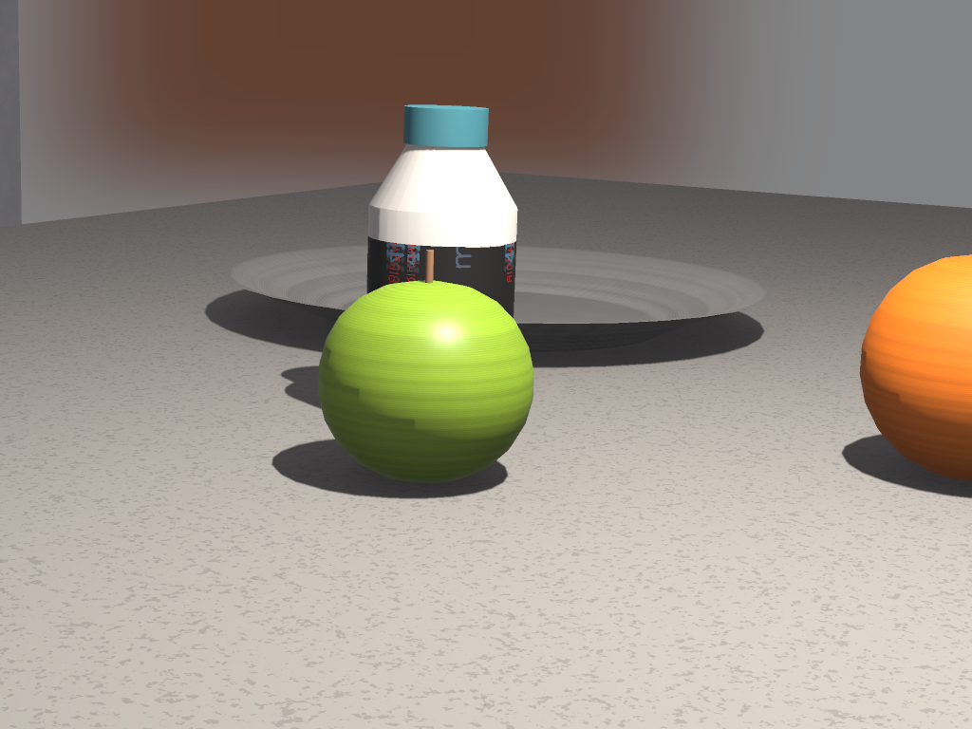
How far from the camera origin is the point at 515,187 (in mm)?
1604

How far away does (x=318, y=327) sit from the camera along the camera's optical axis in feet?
2.67

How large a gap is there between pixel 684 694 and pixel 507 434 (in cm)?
16.4

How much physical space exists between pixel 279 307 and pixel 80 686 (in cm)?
51.4

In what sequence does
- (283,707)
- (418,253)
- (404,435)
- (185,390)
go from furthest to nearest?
1. (185,390)
2. (418,253)
3. (404,435)
4. (283,707)

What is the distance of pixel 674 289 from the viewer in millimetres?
892

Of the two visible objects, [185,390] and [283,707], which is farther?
[185,390]

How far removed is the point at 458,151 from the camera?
0.59 meters

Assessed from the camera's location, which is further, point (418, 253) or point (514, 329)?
point (418, 253)

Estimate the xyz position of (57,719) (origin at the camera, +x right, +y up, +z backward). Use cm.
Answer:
(-8.7, -7.2, -34.7)

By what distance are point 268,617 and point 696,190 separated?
1281 millimetres

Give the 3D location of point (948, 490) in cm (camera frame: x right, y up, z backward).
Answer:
(15.1, -4.1, -55.4)

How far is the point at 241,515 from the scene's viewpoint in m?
0.50

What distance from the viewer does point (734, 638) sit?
409mm

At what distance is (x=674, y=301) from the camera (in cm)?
87.4

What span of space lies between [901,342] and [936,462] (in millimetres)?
41

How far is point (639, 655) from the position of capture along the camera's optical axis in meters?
0.40

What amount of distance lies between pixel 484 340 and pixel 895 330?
0.14m

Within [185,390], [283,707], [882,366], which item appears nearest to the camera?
[283,707]

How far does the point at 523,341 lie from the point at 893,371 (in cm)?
12.0

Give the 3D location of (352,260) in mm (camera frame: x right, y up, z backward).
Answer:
(-73, 57, -927)

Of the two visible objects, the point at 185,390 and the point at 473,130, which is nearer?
the point at 473,130

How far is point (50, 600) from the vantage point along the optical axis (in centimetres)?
41.8
